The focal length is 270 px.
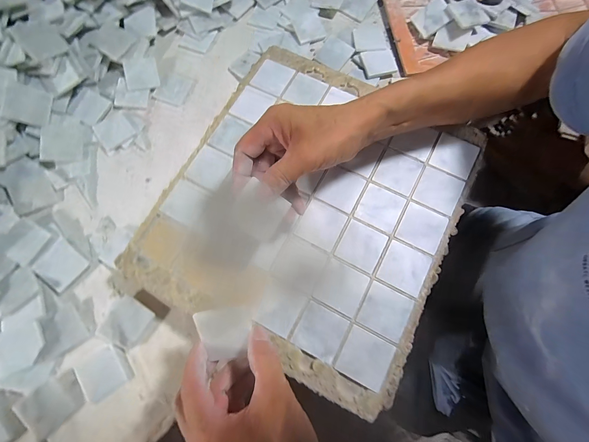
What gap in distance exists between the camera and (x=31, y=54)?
1.184ft

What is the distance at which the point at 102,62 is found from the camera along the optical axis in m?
0.417

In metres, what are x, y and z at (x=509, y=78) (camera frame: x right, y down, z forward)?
(0.204, -0.135, 0.256)

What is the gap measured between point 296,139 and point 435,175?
0.186 metres

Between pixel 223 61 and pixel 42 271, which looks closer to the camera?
pixel 42 271

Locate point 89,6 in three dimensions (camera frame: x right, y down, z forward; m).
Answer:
(-0.309, -0.324, 0.406)

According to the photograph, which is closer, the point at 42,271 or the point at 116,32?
the point at 42,271

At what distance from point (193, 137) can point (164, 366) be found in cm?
31.0

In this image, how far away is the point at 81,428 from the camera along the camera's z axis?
0.987ft

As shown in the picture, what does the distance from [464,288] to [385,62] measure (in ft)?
1.144

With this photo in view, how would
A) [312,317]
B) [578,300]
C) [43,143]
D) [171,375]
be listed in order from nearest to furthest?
[578,300] < [312,317] < [171,375] < [43,143]

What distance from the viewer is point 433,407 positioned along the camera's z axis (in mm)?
352

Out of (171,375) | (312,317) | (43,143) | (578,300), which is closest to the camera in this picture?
(578,300)

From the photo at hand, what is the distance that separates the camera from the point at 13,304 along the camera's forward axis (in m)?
0.317

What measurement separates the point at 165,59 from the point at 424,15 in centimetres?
41.0

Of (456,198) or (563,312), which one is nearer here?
(563,312)

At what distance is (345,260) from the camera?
30.1cm

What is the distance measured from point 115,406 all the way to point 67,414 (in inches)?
1.95

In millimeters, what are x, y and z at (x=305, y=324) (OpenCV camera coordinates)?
(12, 109, 285)

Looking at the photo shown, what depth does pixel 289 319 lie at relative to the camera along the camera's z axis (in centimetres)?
28.7

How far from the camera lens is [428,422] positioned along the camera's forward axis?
13.64 inches

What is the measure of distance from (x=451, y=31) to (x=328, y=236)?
0.370 m

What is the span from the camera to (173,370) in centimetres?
31.8
